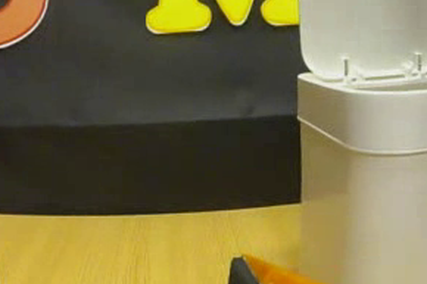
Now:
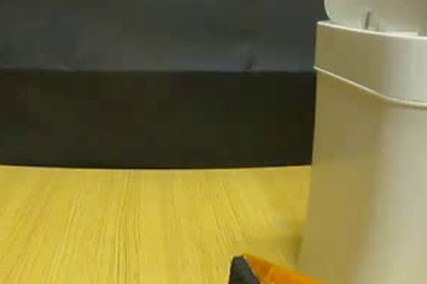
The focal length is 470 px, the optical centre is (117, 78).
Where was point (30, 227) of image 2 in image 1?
[48, 266]
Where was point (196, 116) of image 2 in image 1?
[203, 163]
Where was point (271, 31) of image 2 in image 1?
[268, 79]
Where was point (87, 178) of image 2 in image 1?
[102, 226]
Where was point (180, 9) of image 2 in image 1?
[180, 62]
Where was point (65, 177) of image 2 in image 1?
[81, 225]
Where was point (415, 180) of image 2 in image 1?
[385, 219]
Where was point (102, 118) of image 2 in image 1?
[114, 168]
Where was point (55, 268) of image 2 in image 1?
out of view
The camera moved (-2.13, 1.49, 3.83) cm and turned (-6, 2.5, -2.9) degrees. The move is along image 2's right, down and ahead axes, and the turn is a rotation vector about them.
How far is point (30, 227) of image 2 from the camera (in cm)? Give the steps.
Match in image 1: (48, 266)
Lens distortion: too large to triangulate
Depth by eye ≈ 50.3 cm
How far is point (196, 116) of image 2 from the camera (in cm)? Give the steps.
Match in image 1: (203, 163)
Lens distortion: too large to triangulate
Depth by eye ≈ 70.0 cm
